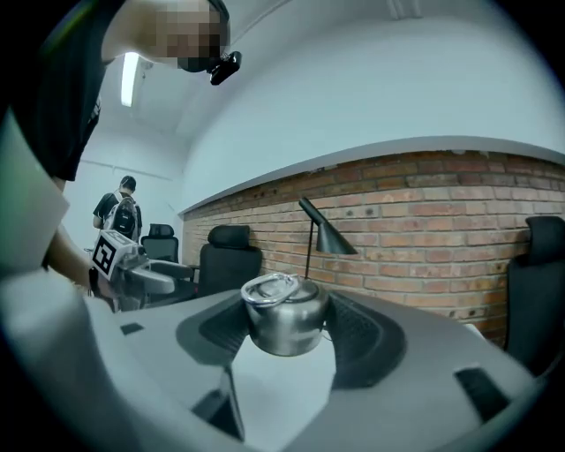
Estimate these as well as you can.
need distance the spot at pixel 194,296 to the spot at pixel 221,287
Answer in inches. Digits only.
24.3
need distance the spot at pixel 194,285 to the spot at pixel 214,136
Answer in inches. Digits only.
73.3
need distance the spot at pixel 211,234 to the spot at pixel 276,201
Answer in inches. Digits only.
21.9
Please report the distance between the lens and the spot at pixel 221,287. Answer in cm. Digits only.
81.0
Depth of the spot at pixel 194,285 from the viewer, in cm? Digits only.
127.2
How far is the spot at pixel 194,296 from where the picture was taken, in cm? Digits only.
108.4
